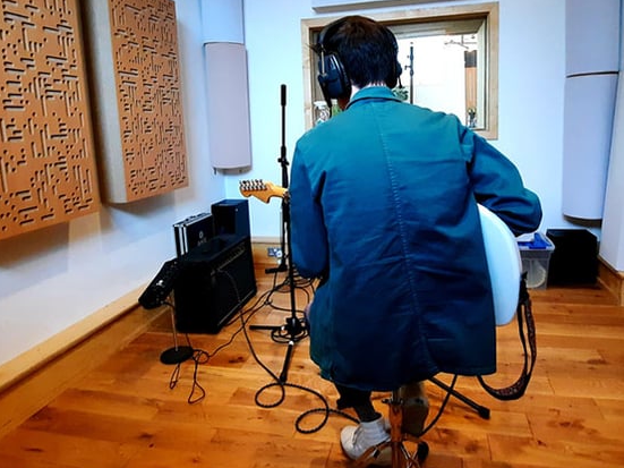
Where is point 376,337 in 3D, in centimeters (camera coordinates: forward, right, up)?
(106, 13, -21)

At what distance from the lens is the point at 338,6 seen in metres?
3.63

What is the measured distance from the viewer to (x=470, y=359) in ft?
3.51

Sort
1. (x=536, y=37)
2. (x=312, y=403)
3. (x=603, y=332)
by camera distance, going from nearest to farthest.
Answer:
(x=312, y=403) < (x=603, y=332) < (x=536, y=37)

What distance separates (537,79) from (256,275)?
8.07 ft

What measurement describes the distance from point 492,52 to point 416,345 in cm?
308

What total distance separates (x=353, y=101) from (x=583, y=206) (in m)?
2.82

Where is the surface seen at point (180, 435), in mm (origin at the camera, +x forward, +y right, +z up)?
(1853, -495, -753)

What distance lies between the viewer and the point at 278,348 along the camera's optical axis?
101 inches

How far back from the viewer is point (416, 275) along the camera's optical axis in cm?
103

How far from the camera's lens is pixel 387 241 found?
1013mm

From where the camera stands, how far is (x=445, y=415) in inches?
77.3

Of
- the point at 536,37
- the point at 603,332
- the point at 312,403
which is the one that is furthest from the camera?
the point at 536,37

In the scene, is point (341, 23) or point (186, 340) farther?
point (186, 340)

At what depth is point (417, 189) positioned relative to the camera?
1.00 m

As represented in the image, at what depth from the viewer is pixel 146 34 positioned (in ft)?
8.48

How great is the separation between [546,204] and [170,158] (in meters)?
2.65

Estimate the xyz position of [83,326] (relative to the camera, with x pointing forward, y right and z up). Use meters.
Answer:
(2.31, -1.09, -0.44)

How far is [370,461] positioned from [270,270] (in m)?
2.33

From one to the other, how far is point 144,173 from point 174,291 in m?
0.67

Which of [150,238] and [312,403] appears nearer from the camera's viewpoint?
[312,403]

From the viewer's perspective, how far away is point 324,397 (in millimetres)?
2088

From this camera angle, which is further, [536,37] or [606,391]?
[536,37]
